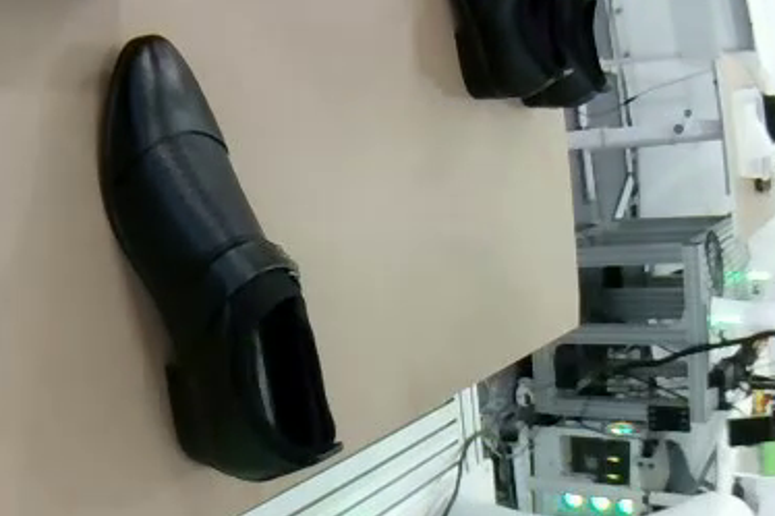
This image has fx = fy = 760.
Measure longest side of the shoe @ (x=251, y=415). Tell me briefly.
26.3 centimetres, roughly.
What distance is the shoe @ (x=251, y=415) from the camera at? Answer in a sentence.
It's about 41.1 centimetres away.
